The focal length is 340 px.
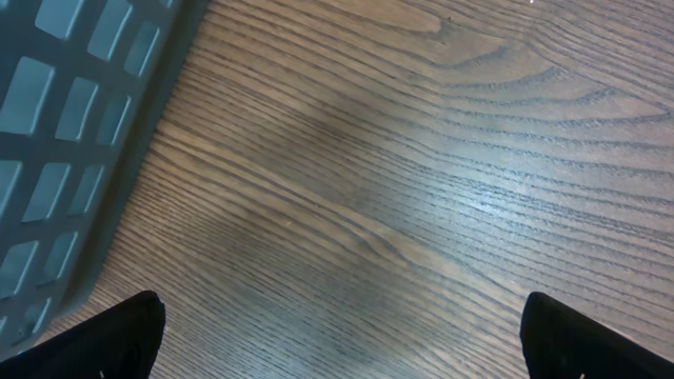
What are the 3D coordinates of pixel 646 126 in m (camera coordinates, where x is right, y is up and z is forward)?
(0.169, 0.035, 0.185)

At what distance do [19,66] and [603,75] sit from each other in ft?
0.86

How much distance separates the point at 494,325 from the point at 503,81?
0.14 meters

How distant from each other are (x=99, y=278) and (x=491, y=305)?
0.24 metres

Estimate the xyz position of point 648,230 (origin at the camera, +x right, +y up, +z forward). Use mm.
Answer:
(169, -22, 185)

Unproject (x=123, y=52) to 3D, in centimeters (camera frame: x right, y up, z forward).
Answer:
(-9.4, 6.1, 14.9)

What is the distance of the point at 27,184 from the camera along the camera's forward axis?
130 mm

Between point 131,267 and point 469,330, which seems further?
point 131,267

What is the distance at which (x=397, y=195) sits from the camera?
7.84 inches

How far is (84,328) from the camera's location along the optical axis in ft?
0.23

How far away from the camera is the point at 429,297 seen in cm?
19.7

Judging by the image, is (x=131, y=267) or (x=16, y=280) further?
(x=131, y=267)

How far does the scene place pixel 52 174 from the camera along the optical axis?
13.9 cm

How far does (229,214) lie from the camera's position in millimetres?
210

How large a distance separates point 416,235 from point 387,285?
34mm

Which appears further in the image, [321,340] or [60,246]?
[321,340]

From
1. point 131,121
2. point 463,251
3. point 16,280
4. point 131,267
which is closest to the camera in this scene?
point 16,280

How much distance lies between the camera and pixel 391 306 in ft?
0.65

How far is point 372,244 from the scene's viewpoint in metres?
0.20

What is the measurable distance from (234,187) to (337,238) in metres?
0.07

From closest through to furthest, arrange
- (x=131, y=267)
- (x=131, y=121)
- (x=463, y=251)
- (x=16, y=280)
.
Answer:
(x=16, y=280) < (x=131, y=121) < (x=463, y=251) < (x=131, y=267)

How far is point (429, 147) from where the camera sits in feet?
0.65

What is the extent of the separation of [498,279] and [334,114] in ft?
0.44
